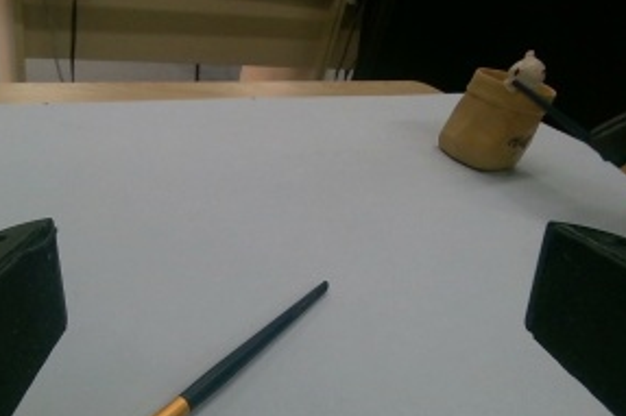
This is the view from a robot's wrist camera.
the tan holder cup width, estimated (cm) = 7
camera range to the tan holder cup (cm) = 42
